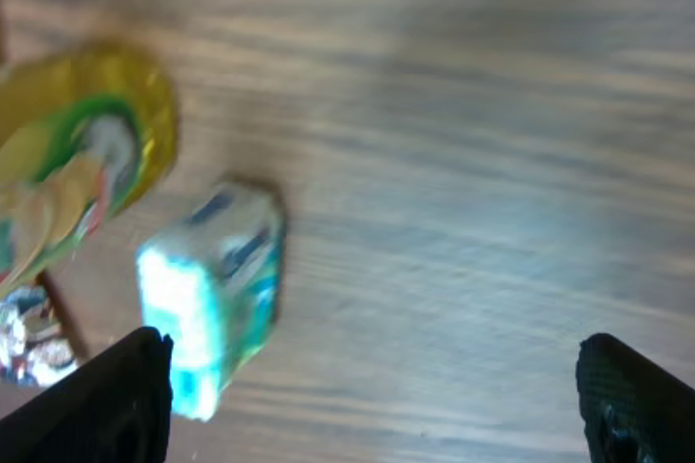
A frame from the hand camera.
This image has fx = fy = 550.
The side of the gripper that the yellow-liquid bottle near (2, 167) is on is the left.
The up/down offset of the yellow-liquid bottle from the tool axis, in the gripper frame, is 0.4 inches up.
Along the gripper's pointing direction, the yellow-liquid bottle lies ahead of the fingertips by 2.1 inches.
